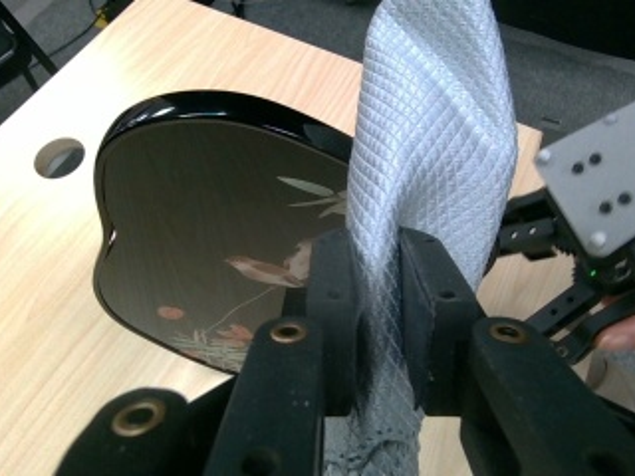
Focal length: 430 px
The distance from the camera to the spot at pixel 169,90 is 465 millimetres.
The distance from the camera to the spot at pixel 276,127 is 142 millimetres.
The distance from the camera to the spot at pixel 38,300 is 375 millimetres.
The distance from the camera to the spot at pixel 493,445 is 66 millimetres.
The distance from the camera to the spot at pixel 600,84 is 1257 millimetres.
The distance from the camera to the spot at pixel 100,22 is 1407 millimetres.
